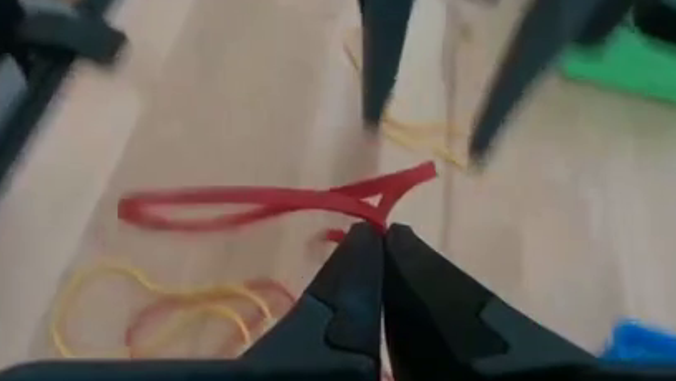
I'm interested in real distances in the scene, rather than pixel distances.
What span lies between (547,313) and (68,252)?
250mm

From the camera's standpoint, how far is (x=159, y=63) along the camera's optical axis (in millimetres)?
316

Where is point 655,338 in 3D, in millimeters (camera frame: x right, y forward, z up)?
(141, 244, -66)

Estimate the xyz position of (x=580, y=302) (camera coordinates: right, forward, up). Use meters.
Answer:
(0.139, 0.312, -0.063)

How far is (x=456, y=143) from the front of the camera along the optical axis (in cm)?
34.6

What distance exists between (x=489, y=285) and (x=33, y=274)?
9.03 inches

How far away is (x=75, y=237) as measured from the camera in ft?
0.837

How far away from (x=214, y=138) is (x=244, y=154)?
19 millimetres

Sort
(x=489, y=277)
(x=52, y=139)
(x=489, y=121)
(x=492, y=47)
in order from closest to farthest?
(x=489, y=121)
(x=52, y=139)
(x=489, y=277)
(x=492, y=47)

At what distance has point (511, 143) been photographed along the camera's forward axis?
14.12 inches

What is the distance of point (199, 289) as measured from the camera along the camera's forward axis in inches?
10.19

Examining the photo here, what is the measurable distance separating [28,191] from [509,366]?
0.264m

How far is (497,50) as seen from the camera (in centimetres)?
40.0

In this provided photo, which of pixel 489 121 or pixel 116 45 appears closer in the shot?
pixel 489 121

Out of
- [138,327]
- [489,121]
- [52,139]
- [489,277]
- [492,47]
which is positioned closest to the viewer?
[489,121]

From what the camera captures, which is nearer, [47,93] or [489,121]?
[489,121]

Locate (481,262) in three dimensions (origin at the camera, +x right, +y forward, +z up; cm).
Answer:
(8.1, 30.7, -4.0)

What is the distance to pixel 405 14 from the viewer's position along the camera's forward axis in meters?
0.133

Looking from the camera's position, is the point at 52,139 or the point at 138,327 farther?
the point at 52,139

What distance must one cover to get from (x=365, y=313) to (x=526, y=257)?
271 millimetres

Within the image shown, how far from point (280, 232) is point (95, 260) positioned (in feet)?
0.296

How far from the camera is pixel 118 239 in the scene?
260 mm

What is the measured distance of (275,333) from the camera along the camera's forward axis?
0.065m
